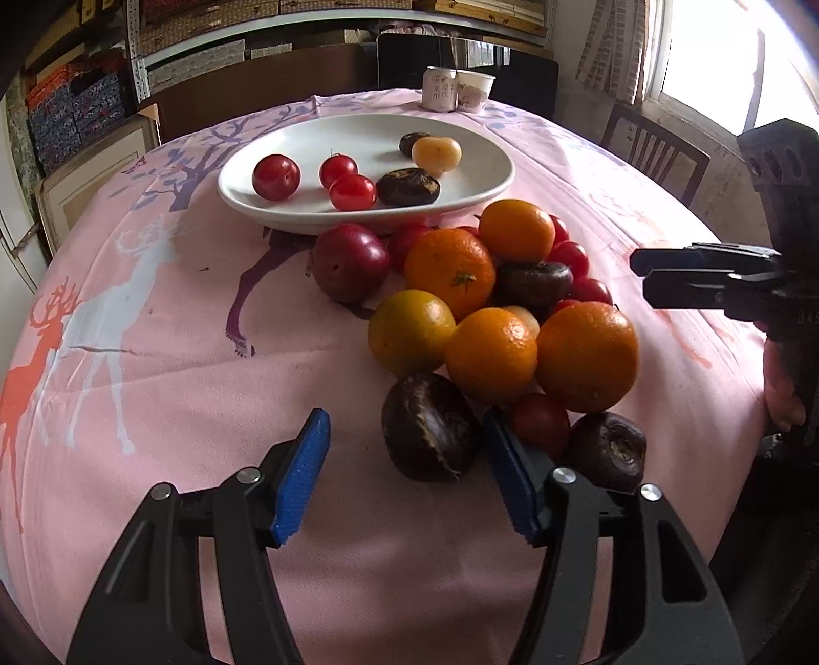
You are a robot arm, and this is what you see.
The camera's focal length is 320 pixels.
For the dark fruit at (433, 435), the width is 3.3 cm.
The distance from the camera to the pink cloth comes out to 14.5 cm.
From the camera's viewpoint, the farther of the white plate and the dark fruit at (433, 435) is the white plate.
